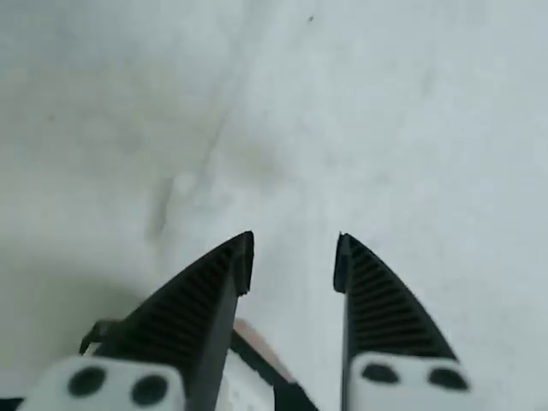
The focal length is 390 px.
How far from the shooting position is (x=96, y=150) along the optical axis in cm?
15.6

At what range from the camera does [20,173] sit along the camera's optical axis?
0.16 metres

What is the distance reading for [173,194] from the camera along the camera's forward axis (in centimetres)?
16.4

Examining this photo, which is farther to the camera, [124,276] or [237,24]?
[124,276]

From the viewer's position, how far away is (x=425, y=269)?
17.7cm

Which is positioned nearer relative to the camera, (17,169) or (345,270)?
(345,270)

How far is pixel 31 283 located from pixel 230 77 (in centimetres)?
13.7

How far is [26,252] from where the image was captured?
176mm

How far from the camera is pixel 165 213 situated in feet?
0.55

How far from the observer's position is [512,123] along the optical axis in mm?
150

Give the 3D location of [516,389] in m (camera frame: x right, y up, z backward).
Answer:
(0.131, -0.102, -0.215)

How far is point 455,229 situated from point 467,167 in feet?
0.09

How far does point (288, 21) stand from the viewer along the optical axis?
0.444 feet

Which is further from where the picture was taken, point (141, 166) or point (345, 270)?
point (141, 166)

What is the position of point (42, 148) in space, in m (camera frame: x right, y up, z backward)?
(-0.096, 0.023, -0.155)

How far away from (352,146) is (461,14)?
0.191 feet

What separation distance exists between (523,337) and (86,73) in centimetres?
23.5

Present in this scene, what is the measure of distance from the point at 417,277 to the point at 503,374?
0.09m

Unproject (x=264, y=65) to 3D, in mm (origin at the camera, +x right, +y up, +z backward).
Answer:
(-6, 51, -141)

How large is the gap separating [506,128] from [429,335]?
0.335 ft

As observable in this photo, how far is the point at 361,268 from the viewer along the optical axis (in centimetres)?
11.3
